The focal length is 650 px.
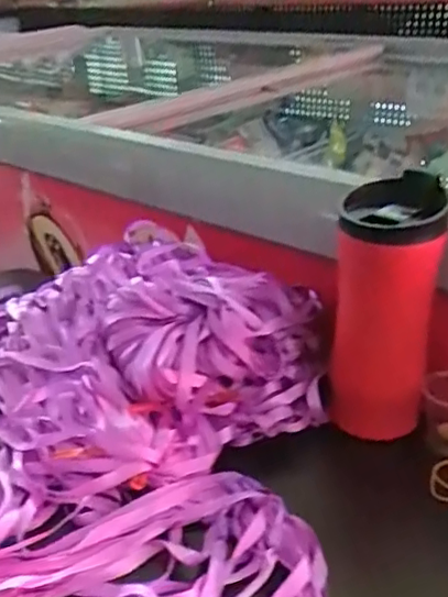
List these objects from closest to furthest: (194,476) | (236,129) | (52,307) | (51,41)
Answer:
(194,476) < (52,307) < (236,129) < (51,41)

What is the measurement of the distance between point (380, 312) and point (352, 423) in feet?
0.35

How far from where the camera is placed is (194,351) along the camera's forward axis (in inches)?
20.15

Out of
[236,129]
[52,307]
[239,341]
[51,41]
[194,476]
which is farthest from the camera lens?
[51,41]

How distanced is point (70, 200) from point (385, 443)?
572mm

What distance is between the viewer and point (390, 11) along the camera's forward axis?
8.625 feet

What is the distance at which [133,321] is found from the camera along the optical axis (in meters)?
0.54

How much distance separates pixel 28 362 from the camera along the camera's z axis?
56.2cm

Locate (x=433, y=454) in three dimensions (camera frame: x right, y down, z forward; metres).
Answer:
(0.162, 0.121, 0.502)

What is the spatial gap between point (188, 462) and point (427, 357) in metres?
0.20

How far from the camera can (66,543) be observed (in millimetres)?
424

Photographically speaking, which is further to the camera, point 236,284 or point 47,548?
point 236,284

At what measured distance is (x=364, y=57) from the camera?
147.8cm

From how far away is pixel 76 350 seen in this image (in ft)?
1.82

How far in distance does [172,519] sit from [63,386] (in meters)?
0.15

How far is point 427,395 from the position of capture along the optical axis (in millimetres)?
515

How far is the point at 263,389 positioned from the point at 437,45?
1.34 m

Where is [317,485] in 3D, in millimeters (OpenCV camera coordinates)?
(72, 144, 493)

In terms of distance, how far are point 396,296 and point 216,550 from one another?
0.21m

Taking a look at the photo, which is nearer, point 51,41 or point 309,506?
point 309,506

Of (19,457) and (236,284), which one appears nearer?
(19,457)

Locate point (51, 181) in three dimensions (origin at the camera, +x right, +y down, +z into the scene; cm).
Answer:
(-23.6, -15.9, 88.7)

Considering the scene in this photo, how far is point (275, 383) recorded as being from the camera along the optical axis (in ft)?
1.74
